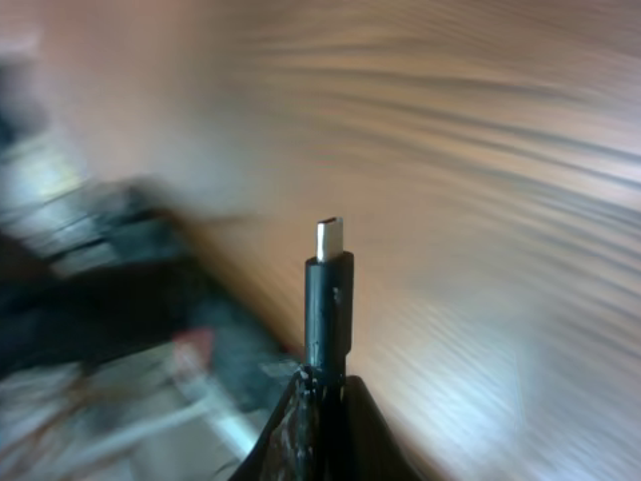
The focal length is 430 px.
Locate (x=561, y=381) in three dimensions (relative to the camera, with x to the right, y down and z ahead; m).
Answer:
(0.108, 0.063, 0.188)

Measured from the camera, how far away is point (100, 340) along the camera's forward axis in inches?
9.95

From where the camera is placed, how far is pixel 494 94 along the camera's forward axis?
0.653ft

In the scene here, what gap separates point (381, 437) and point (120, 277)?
0.828ft

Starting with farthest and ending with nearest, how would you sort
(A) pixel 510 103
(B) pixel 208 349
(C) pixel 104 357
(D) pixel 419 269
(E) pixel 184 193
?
(E) pixel 184 193
(B) pixel 208 349
(C) pixel 104 357
(D) pixel 419 269
(A) pixel 510 103

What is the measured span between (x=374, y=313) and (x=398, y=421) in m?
0.063

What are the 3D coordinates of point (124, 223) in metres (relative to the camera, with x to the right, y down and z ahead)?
(-0.171, -0.015, 0.386)

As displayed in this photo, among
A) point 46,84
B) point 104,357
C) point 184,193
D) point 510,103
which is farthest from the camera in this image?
point 46,84

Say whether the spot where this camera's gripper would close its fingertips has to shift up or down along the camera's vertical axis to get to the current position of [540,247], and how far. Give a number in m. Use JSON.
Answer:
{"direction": "up", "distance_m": 0.031}

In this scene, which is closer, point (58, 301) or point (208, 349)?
point (58, 301)

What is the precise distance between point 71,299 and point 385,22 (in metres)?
0.229

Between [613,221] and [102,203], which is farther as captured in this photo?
[102,203]

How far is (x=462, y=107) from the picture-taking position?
21.0 centimetres

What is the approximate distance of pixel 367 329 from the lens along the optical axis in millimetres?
257

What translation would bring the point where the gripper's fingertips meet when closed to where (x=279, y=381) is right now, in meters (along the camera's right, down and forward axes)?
(-0.030, 0.055, 0.182)

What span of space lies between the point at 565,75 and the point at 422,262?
0.109 m

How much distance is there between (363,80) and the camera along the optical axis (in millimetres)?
246

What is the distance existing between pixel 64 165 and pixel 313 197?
0.395 meters

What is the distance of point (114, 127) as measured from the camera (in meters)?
0.442

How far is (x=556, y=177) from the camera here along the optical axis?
0.184m

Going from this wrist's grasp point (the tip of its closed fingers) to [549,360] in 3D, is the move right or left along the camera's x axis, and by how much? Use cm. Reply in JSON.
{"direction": "right", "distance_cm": 10.0}

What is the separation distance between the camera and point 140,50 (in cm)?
39.9

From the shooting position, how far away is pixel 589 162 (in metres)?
0.176

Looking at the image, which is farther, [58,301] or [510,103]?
[58,301]

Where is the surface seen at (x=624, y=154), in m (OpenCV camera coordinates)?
(0.122, -0.035, 0.167)

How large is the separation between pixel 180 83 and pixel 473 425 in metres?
0.329

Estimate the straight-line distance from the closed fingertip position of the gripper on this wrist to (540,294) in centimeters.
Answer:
13.7
